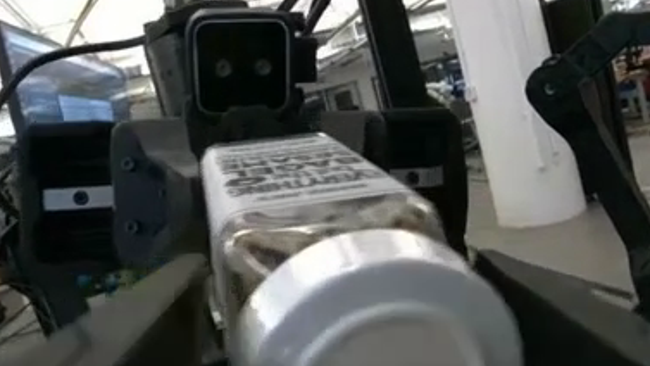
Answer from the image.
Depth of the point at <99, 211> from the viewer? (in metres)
About 0.236 m.
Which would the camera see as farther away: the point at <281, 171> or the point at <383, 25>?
It would be the point at <383, 25>.
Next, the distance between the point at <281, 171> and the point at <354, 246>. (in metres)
Straight line: 0.048 m.
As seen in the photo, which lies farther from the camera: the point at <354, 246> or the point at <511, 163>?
The point at <511, 163> is further away.
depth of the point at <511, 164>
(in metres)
Somewhere near 4.226 m.
